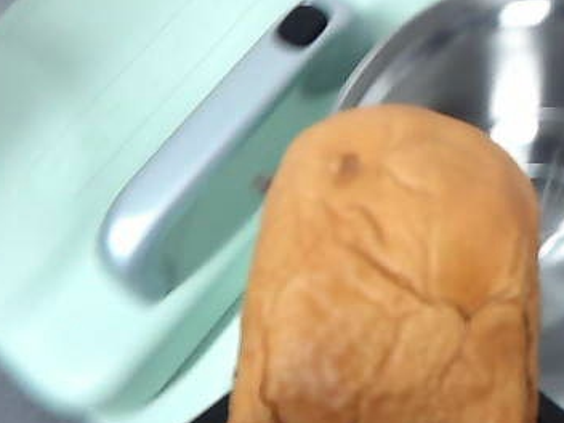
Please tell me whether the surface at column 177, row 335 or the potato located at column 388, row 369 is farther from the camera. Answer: the surface at column 177, row 335
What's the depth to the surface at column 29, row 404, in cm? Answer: 39.0 centimeters
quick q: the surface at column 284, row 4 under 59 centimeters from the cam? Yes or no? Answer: yes
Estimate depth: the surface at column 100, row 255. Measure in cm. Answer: 27.9 centimeters
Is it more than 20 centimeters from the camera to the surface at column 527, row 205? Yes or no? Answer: no
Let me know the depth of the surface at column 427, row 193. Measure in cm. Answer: 10.3 centimeters
